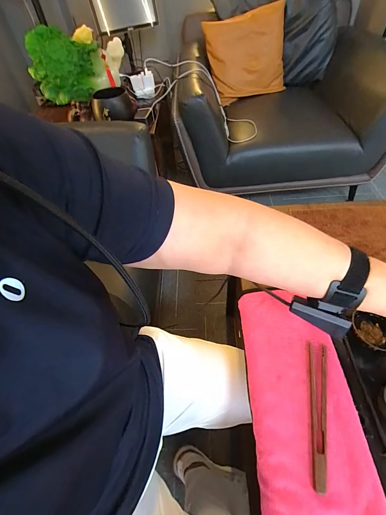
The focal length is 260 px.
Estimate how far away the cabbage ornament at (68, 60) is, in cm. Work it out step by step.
Endpoints: (26, 52), (124, 52)
True span: about 33.6 cm
Span in the image = 124 - 26 = 98 px
Distance = focal length * true span / span in the image = 260 * 33.6 / 98 = 89.1 cm
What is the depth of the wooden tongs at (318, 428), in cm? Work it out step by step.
Endpoints: (316, 347), (318, 494)
True span: about 19.8 cm
Span in the image = sqrt((318 - 316)^2 + (494 - 347)^2) = 147 px
Distance = focal length * true span / span in the image = 260 * 19.8 / 147 = 35.0 cm
